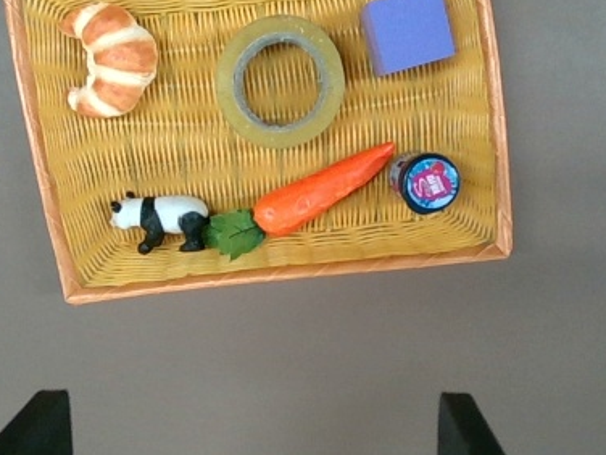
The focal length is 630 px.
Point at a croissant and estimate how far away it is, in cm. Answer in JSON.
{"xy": [121, 49], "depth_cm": 52.5}
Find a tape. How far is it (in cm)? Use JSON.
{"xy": [276, 29], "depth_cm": 52.2}
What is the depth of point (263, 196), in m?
0.568
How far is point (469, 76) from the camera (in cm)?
53.8
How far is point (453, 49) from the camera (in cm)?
51.0
